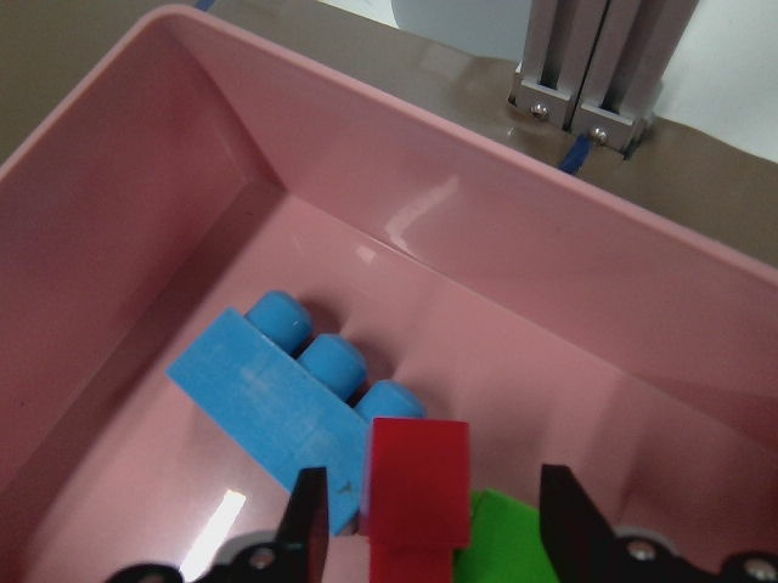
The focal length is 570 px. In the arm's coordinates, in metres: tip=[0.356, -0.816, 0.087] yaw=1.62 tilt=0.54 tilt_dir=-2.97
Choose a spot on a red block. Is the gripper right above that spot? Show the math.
Red block: at (419, 485)
Going straight down, the gripper lands at: (433, 494)
Gap right in the picture ≈ -0.004 m
Gap up in the picture ≈ 0.001 m
Picture right, in the arm's axes = (cos(yaw), sin(yaw)) = (cos(1.62), sin(1.62)) = (-0.049, 0.999)
Picture up, in the arm's axes = (-sin(yaw), cos(yaw)) = (-0.999, -0.049)
Move = gap right × picture right + gap up × picture up = -0.004 × (-0.049, 0.999) + 0.001 × (-0.999, -0.049) = (-0.001, -0.004) m
Goal = tip + move = (0.356, -0.816) + (-0.001, -0.004) = (0.355, -0.820) m
Length of the move = √((-0.001)² + (-0.004)²) = 0.004 m
Lined up (within 0.02 m)? 0.004 < 0.02, so yes
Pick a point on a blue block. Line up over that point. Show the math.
Blue block: at (274, 377)
Going straight down, the gripper lands at: (433, 494)
Gap right in the picture ≈ -0.062 m
Gap up in the picture ≈ 0.049 m
Picture right, in the arm's axes = (cos(yaw), sin(yaw)) = (cos(1.62), sin(1.62)) = (-0.049, 0.999)
Picture up, in the arm's axes = (-sin(yaw), cos(yaw)) = (-0.999, -0.049)
Move = gap right × picture right + gap up × picture up = -0.062 × (-0.049, 0.999) + 0.049 × (-0.999, -0.049) = (-0.046, -0.064) m
Goal = tip + move = (0.356, -0.816) + (-0.046, -0.064) = (0.310, -0.880) m
Length of the move = √((-0.046)² + (-0.064)²) = 0.079 m
Already lined up (within 0.02 m)? 0.079 ≥ 0.02, so no
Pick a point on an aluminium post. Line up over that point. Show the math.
Aluminium post: at (590, 60)
Going straight down, the gripper lands at: (433, 494)
Gap right in the picture ≈ 0.077 m
Gap up in the picture ≈ 0.178 m
Picture right, in the arm's axes = (cos(yaw), sin(yaw)) = (cos(1.62), sin(1.62)) = (-0.049, 0.999)
Picture up, in the arm's axes = (-sin(yaw), cos(yaw)) = (-0.999, -0.049)
Move = gap right × picture right + gap up × picture up = 0.077 × (-0.049, 0.999) + 0.178 × (-0.999, -0.049) = (-0.182, 0.068) m
Goal = tip + move = (0.356, -0.816) + (-0.182, 0.068) = (0.174, -0.748) m
Length of the move = √((-0.182)² + 0.068²) = 0.194 m
Already lined up (within 0.02 m)? 0.194 ≥ 0.02, so no
